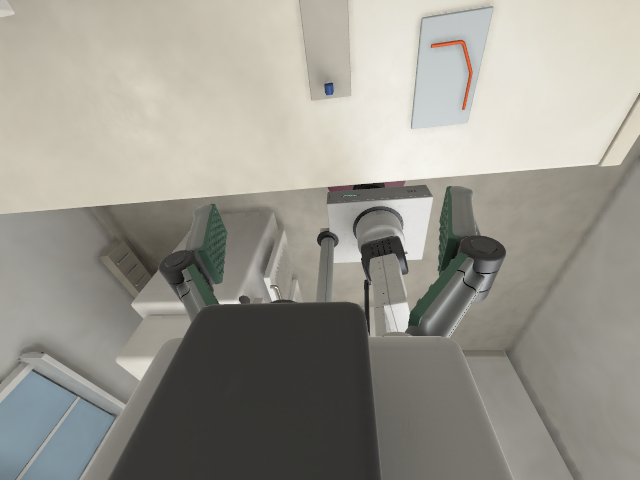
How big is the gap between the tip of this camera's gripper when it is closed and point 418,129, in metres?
0.619

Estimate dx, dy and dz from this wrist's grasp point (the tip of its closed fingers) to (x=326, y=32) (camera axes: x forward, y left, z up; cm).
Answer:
(38.1, -1.0, 43.3)

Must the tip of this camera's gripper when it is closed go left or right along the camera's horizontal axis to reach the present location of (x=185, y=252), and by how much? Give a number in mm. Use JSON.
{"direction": "left", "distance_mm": 68}

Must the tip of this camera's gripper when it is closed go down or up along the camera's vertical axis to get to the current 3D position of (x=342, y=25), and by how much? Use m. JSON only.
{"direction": "up", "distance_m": 0.441}

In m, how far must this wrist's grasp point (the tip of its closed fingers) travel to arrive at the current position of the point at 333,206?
0.769

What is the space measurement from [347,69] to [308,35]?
0.108 meters

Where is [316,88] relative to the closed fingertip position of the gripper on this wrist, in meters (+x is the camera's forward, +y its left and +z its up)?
(0.447, 0.013, 0.352)

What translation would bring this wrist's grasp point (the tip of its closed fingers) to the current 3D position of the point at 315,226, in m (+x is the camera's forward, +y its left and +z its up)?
(1.833, 0.040, 0.091)

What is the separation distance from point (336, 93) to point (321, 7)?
159 mm

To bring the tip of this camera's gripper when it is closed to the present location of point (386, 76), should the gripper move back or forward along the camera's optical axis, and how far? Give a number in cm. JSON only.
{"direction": "forward", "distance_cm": 42.7}

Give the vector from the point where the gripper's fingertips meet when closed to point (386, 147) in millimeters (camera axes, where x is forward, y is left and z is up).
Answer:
(527, -180, 238)

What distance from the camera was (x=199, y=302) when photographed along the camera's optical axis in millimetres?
93

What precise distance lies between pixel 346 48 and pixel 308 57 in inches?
3.44

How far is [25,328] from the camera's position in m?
1.527

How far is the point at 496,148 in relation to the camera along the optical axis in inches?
26.30

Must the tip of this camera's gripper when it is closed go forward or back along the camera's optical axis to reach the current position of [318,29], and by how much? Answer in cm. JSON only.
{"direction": "forward", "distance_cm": 37.9}

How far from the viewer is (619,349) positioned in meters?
1.687

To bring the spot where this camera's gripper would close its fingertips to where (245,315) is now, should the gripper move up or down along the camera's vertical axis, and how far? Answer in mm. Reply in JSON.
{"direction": "down", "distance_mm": 31}

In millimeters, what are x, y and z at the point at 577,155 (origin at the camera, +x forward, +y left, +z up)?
(666, -693, 227)

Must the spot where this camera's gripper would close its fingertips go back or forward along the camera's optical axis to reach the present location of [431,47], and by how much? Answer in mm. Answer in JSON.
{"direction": "forward", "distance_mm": 379}
